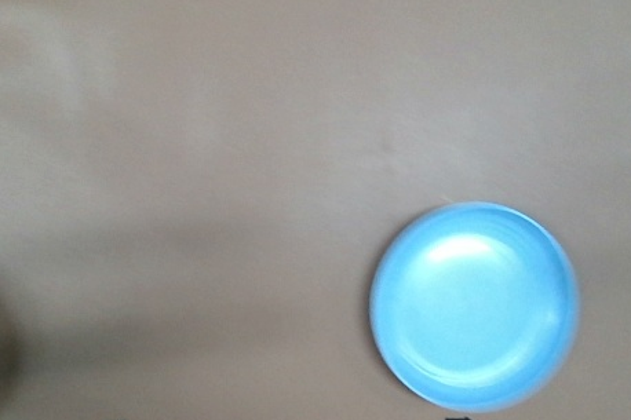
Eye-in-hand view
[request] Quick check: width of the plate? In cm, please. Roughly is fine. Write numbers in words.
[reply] twenty centimetres
